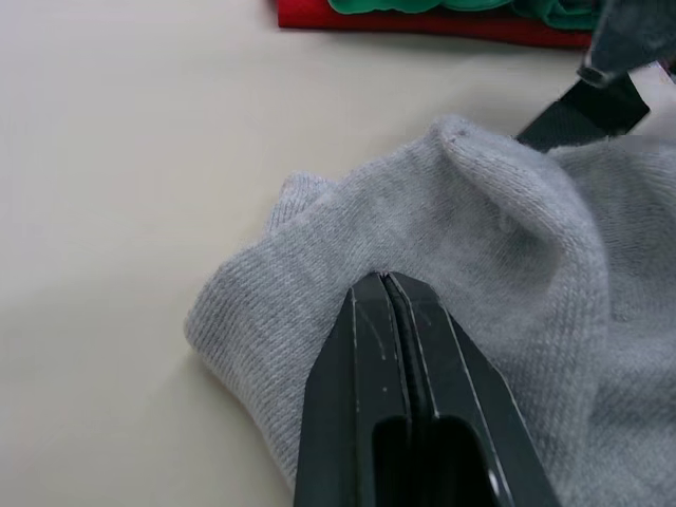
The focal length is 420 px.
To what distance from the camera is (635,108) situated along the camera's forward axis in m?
0.13

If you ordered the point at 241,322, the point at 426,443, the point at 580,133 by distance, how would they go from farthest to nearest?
the point at 580,133, the point at 241,322, the point at 426,443

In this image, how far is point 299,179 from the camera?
0.12 m

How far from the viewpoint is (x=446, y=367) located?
63mm

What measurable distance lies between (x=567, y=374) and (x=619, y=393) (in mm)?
14

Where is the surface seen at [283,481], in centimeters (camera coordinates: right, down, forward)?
(-1.1, 4.4, 7.9)

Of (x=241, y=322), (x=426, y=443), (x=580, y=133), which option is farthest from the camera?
(x=580, y=133)

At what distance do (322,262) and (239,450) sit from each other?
0.137 feet

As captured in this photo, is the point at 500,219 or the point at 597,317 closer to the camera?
the point at 597,317

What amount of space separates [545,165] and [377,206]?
0.04m

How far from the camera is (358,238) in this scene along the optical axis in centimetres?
10.0

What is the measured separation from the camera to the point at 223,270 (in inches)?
3.23

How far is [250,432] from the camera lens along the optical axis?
0.262 feet

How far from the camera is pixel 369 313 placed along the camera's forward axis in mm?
72

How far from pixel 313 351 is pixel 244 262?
0.02m

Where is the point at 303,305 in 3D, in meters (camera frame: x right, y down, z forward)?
(-0.007, 0.011, 0.086)

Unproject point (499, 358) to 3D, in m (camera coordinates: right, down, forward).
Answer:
(0.030, 0.020, 0.077)

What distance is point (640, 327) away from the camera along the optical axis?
8.6 cm

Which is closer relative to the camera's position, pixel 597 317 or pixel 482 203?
pixel 597 317

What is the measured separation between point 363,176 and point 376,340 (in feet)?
0.17

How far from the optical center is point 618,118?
0.14 m

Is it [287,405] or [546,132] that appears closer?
[287,405]

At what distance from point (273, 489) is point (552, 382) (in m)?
0.06
